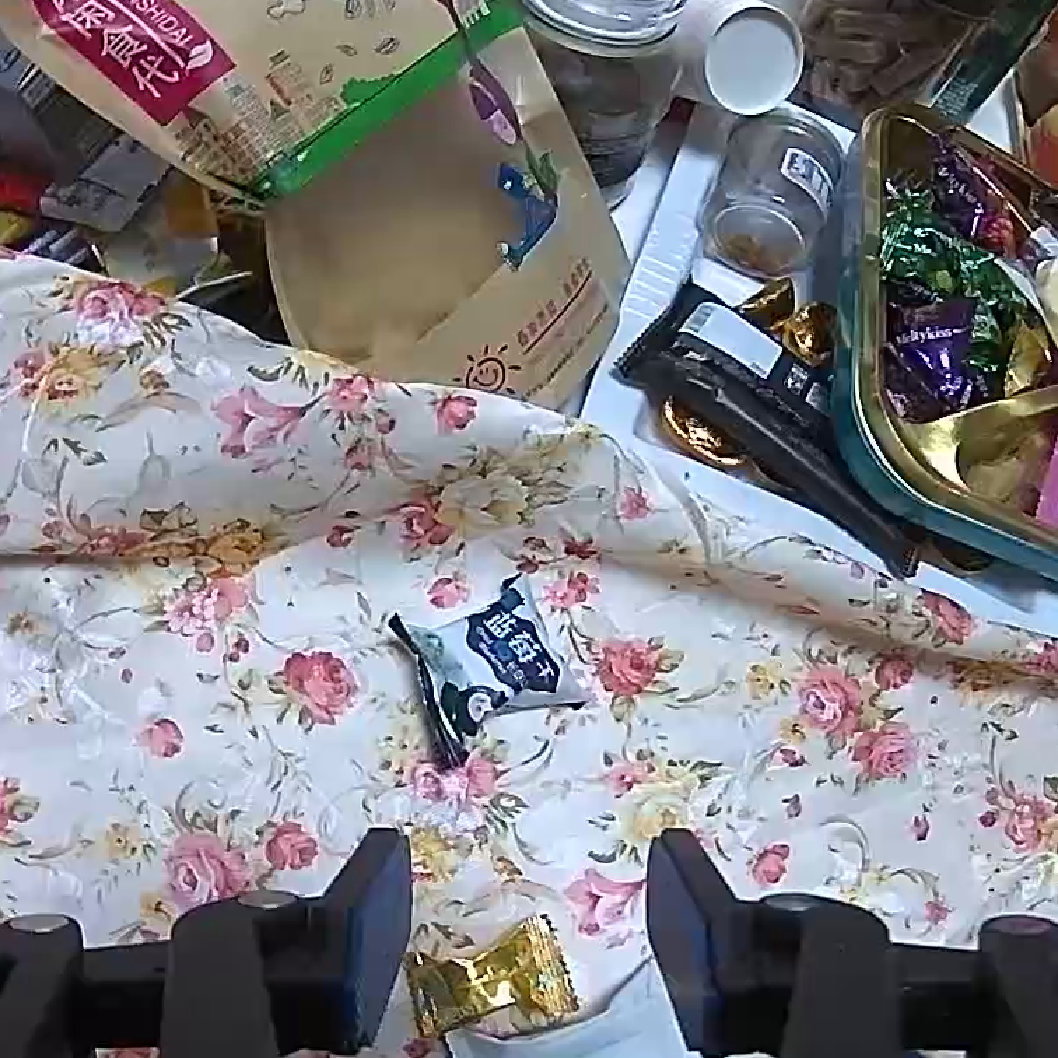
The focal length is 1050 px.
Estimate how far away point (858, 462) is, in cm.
37.3
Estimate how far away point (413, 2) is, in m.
0.307
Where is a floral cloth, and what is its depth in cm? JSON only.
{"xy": [945, 735], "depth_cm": 40.1}
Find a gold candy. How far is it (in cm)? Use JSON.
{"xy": [493, 990], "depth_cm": 32.8}
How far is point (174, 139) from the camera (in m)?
0.276
